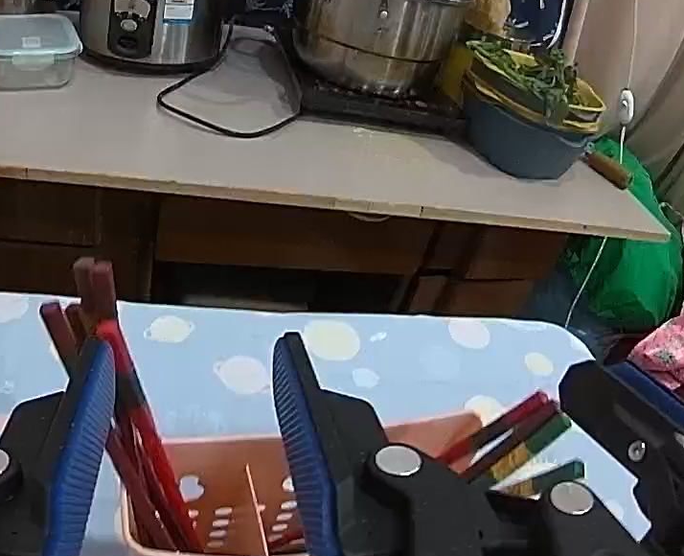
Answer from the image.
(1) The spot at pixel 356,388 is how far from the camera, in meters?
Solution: 0.510 m
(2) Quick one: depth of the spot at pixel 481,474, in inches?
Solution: 9.6 in
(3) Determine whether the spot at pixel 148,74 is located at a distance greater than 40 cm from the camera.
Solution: Yes
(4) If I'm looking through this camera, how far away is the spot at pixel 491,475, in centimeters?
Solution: 24.2 cm
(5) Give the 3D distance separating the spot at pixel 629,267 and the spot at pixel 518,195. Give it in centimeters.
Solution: 36.8 cm
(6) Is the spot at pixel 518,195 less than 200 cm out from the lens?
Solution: Yes
